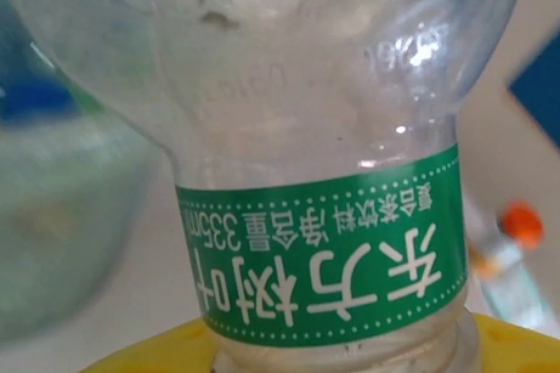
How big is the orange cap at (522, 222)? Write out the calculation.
Actual size ~ 5.4 cm
Edge pixels: (506, 210), (542, 239)
Size in pixels = sqrt((542 - 506)**2 + (239 - 210)**2) = 46 px
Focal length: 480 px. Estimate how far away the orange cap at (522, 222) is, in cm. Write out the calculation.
Distance = focal length * actual size / size in pixels = 480 * 5.4 / 46 = 56.3 cm
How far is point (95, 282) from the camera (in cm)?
37.8
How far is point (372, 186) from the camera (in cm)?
6.4
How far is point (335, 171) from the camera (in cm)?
6.4
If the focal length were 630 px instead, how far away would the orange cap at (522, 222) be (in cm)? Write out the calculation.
Distance = focal length * actual size / size in pixels = 630 * 5.4 / 46 = 74.0 cm
